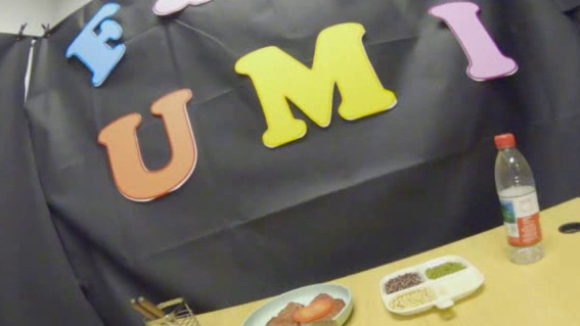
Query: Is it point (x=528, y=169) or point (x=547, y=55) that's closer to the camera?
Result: point (x=528, y=169)
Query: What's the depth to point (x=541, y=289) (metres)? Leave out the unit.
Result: 0.309
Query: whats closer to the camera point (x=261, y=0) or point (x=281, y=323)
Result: point (x=281, y=323)
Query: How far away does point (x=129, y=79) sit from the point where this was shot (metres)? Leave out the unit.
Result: 0.917
